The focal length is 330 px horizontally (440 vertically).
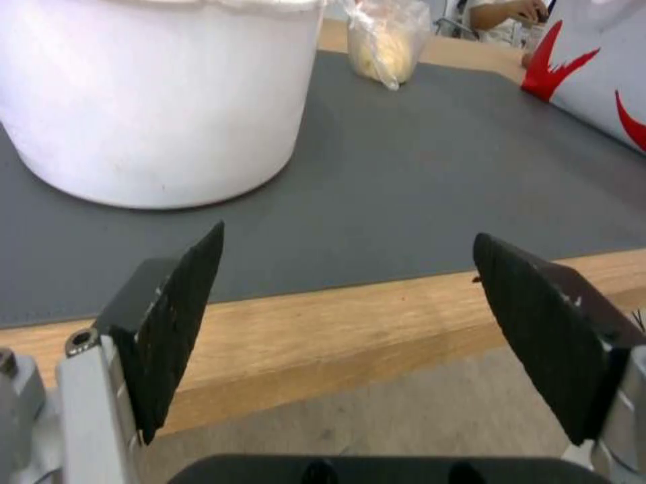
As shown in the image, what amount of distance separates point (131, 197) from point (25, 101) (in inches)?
2.16

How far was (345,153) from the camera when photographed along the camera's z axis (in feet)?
0.923

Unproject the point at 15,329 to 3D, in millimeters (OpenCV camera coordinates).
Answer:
(-123, 26, 130)

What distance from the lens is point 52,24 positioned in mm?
133

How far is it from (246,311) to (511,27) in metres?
2.044

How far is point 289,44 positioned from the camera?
0.590 feet

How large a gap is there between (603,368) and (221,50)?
0.165m

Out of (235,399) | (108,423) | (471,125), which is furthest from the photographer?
(471,125)

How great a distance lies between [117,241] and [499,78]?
25.65 inches

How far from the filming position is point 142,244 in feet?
0.562

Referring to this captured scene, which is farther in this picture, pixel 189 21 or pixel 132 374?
pixel 189 21

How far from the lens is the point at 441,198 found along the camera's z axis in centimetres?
25.8

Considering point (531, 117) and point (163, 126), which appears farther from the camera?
point (531, 117)

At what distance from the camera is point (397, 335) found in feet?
0.529

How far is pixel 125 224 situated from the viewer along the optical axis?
179 mm

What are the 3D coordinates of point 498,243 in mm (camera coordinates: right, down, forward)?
(61, 0, 113)

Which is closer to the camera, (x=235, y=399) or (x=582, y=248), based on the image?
(x=235, y=399)

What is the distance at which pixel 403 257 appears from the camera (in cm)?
20.1

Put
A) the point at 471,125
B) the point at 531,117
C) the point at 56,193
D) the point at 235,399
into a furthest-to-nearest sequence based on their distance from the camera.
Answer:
1. the point at 531,117
2. the point at 471,125
3. the point at 56,193
4. the point at 235,399

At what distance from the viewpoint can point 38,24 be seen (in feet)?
0.435

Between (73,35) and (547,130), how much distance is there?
1.671 feet

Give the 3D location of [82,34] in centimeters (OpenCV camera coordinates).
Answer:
(-10.0, -6.5, 13.5)

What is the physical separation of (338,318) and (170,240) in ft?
0.314
